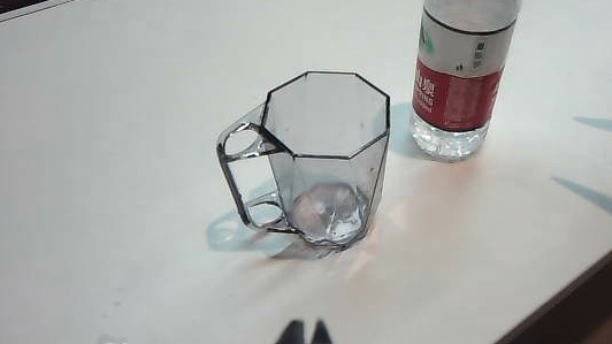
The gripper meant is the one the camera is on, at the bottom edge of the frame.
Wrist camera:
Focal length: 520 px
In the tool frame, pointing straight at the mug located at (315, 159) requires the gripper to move down.
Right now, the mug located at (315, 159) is 20.1 cm from the gripper tips.
